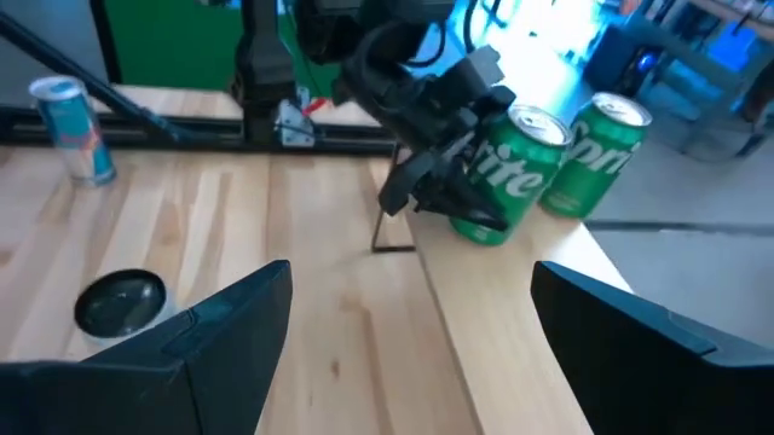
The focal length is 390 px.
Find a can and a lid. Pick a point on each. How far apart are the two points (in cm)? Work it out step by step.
Can: pixel (520, 156), depth ≈ 30.2 cm
Lid: pixel (617, 106), depth ≈ 35.7 cm
Offset in the image plane ≈ 12.1 cm
Depth offset = 35.7 - 30.2 = 5.5 cm
Straight-line distance = √(offset in the image plane² + depth offset²) = √(12.1² + 5.5²) = 13.3 cm
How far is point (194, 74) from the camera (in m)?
1.560
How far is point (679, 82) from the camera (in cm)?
304.0
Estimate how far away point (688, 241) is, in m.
2.066
